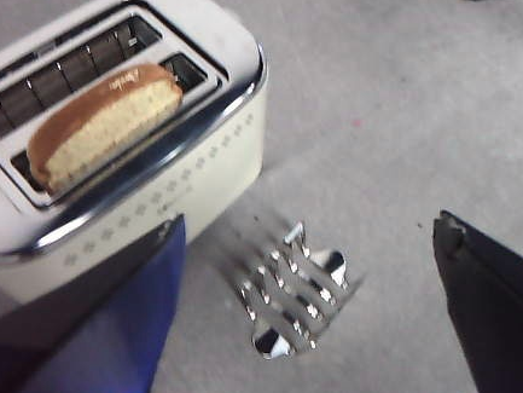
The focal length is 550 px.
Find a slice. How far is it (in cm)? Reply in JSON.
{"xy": [137, 98], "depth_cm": 35.8}
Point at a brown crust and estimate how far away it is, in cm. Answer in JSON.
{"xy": [73, 116], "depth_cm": 32.8}
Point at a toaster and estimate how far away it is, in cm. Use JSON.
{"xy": [29, 237], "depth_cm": 33.8}
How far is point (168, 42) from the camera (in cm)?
42.6
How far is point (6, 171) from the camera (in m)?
0.36
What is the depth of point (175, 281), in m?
0.12
